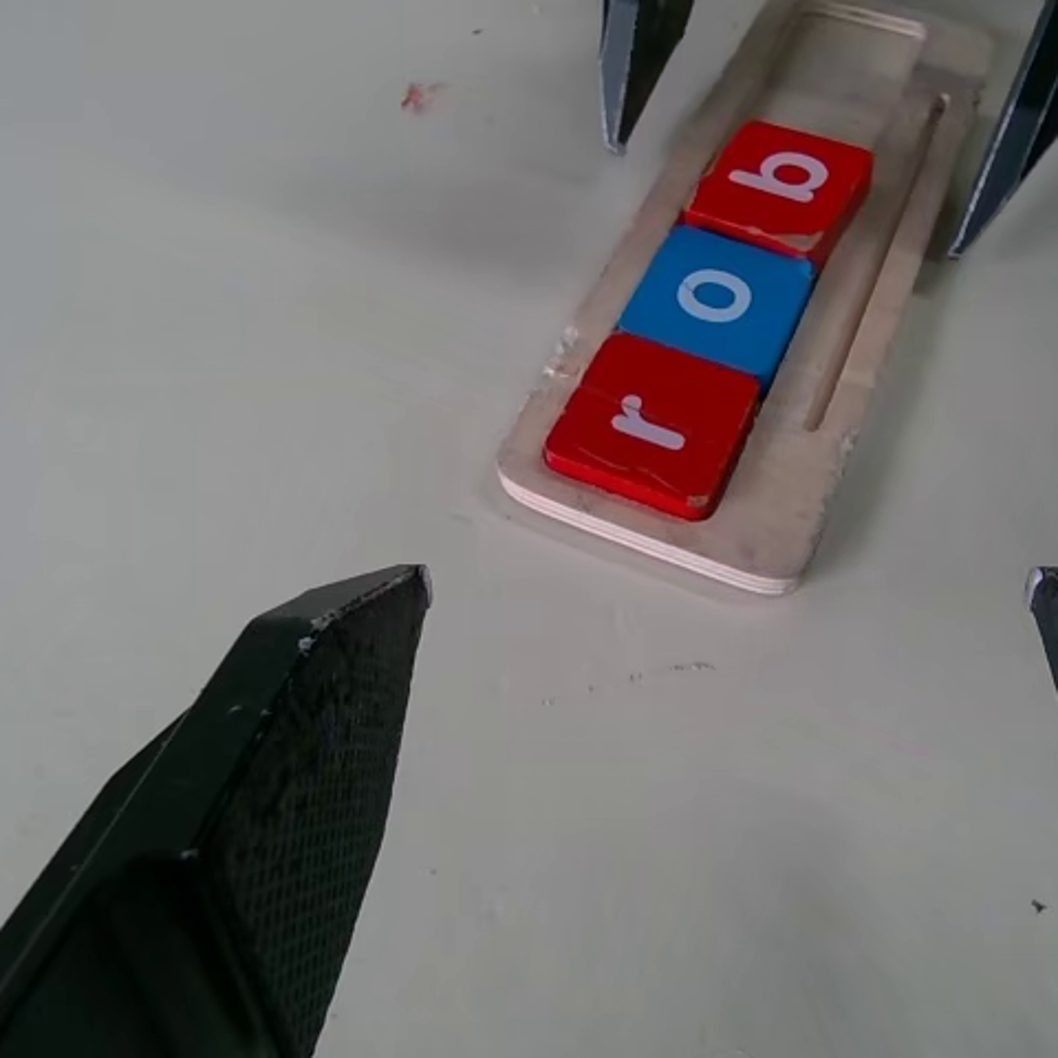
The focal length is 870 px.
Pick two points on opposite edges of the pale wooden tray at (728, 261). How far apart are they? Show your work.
Real span ≈ 5.8 cm
Opposite edges: (633, 225), (897, 325)
Span in pixels = √((897 - 633)² + (325 - 225)²) = 282 px
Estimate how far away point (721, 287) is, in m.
0.168
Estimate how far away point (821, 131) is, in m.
0.202
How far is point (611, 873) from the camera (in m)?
0.130
